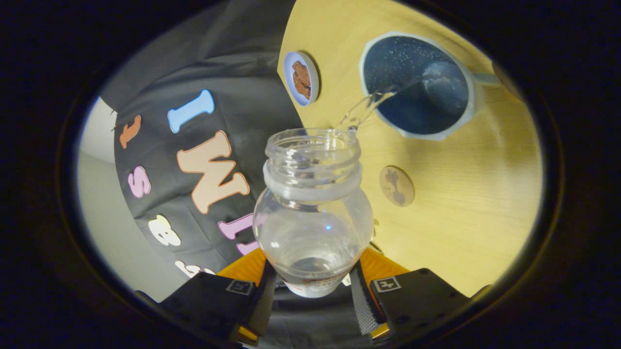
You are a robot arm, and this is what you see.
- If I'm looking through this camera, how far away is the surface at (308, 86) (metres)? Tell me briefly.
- Relative to the camera, the surface at (308, 86) sits at a depth of 0.343 m.
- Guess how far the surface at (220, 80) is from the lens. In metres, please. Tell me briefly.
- Relative to the camera, the surface at (220, 80) sits at a depth of 0.540 m.
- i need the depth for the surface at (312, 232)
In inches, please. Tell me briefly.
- The distance between the lens and the surface at (312, 232) is 2.9 in.
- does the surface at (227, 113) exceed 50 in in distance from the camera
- no
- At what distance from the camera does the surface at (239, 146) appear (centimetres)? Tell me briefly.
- In this image, the depth of the surface at (239, 146) is roughly 63.8 cm.
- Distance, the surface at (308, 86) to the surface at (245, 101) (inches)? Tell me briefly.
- Taking depth into account, the surface at (308, 86) and the surface at (245, 101) are 16.7 in apart.
